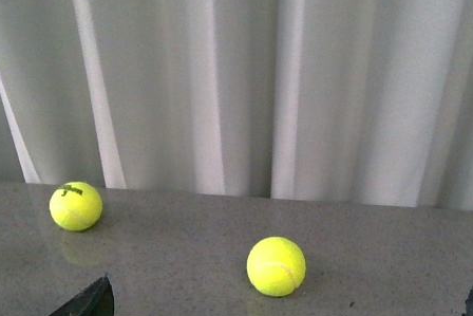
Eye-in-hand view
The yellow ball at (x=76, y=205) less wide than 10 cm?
yes

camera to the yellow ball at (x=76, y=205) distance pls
Roughly 57.2 cm.

